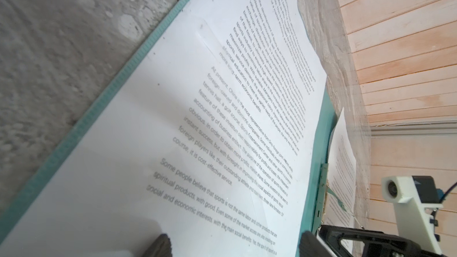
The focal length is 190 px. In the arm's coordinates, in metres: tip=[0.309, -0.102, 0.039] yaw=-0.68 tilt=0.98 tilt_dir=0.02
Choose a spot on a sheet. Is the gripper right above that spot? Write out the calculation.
Sheet: at (189, 163)
Where the gripper would land: (196, 229)
Gap right in the image ~ -0.006 m
Gap up in the image ~ 0.035 m
Image right, in the arm's axes = (cos(yaw), sin(yaw)) = (cos(-0.68), sin(-0.68)) = (0.778, -0.629)
Image up, in the arm's axes = (-sin(yaw), cos(yaw)) = (0.629, 0.778)
Move = gap right * image right + gap up * image up = -0.006 * (0.778, -0.629) + 0.035 * (0.629, 0.778) = (0.017, 0.031) m
Target = tip + move = (0.309, -0.102) + (0.017, 0.031) = (0.326, -0.071) m
Distance to move = sqrt(0.017**2 + 0.031**2) = 0.035 m
Lined up (within 0.02 m)? 0.035 >= 0.02, so no
